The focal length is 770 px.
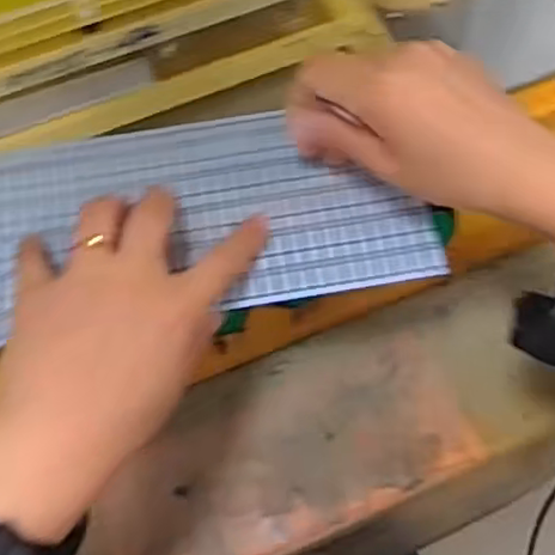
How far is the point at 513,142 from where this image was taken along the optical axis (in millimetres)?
339

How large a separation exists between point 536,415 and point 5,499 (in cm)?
29.5

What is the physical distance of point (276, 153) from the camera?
42.0cm

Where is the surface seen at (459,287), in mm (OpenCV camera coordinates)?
(114, 6, 481)

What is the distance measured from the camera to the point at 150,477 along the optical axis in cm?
43.2

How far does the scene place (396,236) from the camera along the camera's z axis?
1.304 ft

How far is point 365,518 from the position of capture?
42.3 cm

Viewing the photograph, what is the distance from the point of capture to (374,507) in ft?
1.392

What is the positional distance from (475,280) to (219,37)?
21.6 cm

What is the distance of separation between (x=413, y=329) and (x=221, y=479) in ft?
0.475

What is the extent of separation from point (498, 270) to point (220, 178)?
0.191m

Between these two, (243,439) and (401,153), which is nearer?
(401,153)

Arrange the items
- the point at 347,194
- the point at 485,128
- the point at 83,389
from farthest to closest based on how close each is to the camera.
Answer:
the point at 347,194
the point at 485,128
the point at 83,389

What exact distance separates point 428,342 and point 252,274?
138mm

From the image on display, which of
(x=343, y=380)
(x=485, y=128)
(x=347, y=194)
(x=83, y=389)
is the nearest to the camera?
(x=83, y=389)

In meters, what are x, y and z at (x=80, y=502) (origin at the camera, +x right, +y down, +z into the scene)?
(-0.075, 0.086, 0.297)

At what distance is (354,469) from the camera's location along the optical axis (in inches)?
16.99

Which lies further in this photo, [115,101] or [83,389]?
[115,101]

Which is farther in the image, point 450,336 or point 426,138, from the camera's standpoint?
point 450,336

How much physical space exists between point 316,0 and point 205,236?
0.554 feet

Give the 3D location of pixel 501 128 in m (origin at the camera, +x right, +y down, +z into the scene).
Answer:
(0.100, -0.066, 0.339)

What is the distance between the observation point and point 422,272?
386mm

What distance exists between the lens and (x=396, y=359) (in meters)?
0.463
